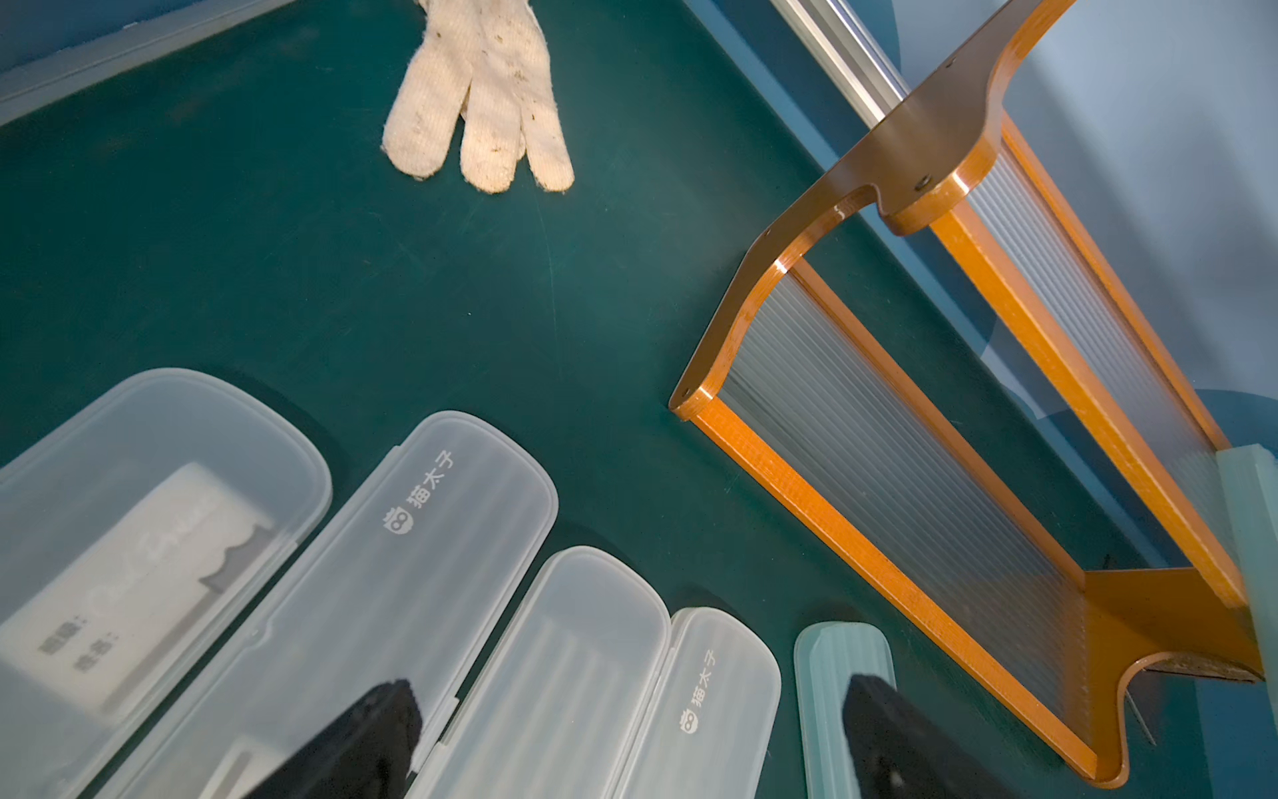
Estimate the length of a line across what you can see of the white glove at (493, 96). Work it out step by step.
Actual size ≈ 9.2 cm
Endpoints: (397, 96), (552, 96)
Size in pixels = 552 − 397 = 155 px
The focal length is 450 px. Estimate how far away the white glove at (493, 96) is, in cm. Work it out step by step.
Distance from the camera = focal length × actual size ÷ size in pixels = 450 × 9.2 ÷ 155 = 26.7 cm
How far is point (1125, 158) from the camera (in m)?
0.371
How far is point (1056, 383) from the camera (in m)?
0.198
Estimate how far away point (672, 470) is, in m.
0.267
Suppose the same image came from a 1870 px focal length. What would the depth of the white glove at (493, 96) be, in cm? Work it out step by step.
Distance from the camera = focal length × actual size ÷ size in pixels = 1870 × 9.2 ÷ 155 = 111.0 cm
